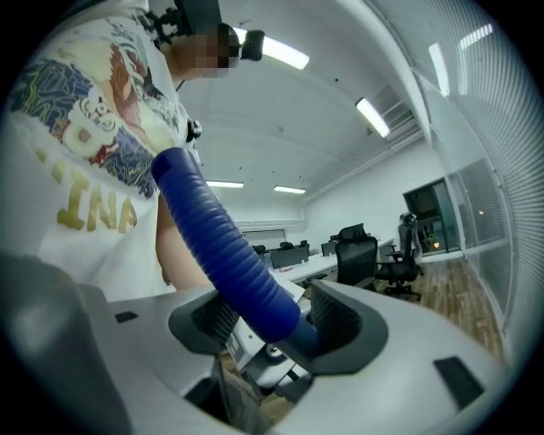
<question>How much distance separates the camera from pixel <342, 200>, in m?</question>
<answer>4.222</answer>
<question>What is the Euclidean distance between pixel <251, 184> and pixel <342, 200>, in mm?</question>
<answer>3334</answer>
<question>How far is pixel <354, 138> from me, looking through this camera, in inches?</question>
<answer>104.9</answer>
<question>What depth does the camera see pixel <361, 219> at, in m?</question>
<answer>3.565</answer>
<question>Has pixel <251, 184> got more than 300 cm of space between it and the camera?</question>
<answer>Yep.</answer>
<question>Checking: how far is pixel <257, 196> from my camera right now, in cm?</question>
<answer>498.2</answer>
